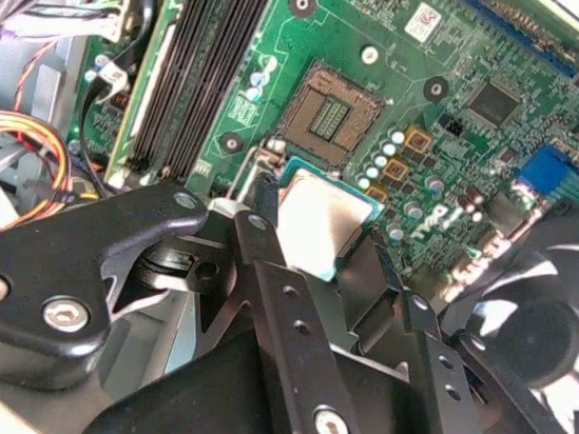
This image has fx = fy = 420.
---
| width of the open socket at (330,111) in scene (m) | 0.040 |
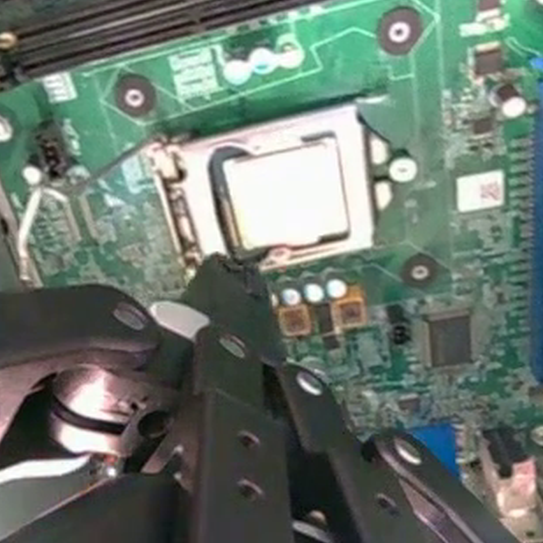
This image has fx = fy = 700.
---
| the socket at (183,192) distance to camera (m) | 0.213 |
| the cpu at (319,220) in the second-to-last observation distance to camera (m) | 0.149 |
